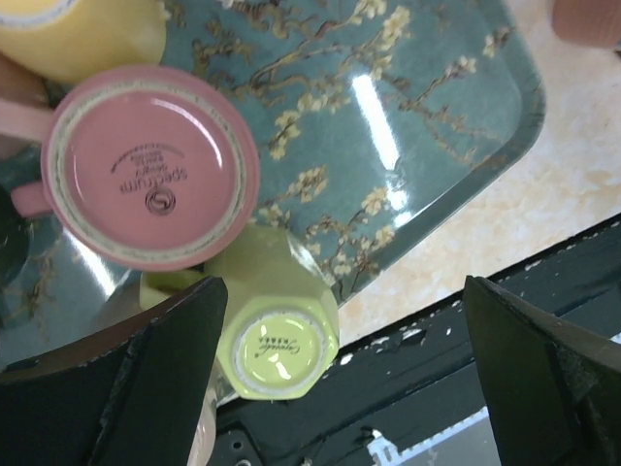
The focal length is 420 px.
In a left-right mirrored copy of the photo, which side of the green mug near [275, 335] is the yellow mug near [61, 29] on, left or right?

right

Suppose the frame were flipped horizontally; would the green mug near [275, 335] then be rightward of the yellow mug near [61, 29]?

no

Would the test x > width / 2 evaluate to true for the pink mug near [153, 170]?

no

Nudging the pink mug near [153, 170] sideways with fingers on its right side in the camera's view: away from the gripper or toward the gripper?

away from the gripper

